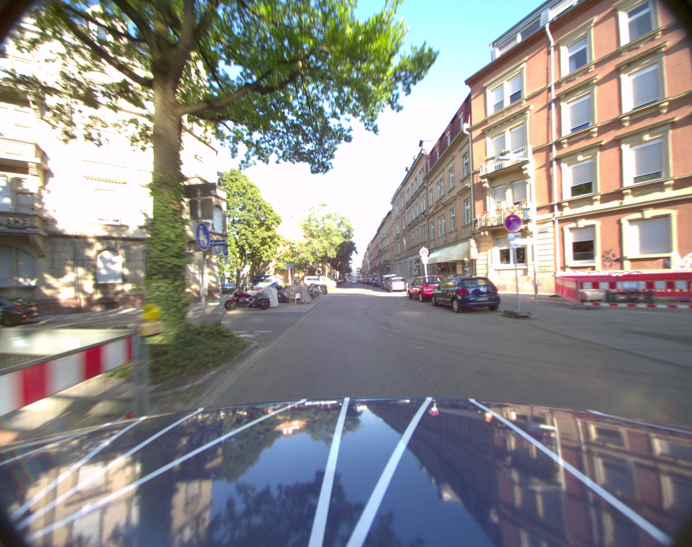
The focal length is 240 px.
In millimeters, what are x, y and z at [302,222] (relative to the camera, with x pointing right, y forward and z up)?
(-7711, 41723, 9267)

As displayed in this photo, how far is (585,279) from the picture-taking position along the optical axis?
38.5ft

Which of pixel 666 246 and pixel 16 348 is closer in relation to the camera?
pixel 16 348

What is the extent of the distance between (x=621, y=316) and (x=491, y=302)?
155 inches

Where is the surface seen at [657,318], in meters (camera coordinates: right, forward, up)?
(9.55, 7.48, -1.31)

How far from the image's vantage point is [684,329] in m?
6.25

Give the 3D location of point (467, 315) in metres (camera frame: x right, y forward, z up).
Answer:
(4.76, 9.62, -1.56)

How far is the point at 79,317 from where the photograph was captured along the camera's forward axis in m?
13.2

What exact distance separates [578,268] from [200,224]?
57.3 feet

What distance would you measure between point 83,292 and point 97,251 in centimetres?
248

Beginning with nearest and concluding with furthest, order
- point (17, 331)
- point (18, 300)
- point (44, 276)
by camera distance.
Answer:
point (17, 331) → point (18, 300) → point (44, 276)

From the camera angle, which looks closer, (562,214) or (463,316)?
(463,316)

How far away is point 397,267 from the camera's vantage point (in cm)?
4611

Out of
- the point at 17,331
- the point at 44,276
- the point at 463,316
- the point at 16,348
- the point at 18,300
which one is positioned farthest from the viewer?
the point at 44,276

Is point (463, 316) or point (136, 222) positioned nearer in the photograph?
point (463, 316)

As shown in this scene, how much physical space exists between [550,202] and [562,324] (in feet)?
33.4

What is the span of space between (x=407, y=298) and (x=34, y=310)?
2056 cm

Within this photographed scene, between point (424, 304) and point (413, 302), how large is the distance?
176 centimetres

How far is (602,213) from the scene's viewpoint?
1221 centimetres

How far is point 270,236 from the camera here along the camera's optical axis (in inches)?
1358

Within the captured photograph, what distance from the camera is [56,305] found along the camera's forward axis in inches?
532

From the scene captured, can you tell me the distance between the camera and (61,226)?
13682 millimetres

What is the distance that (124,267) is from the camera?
50.1 feet
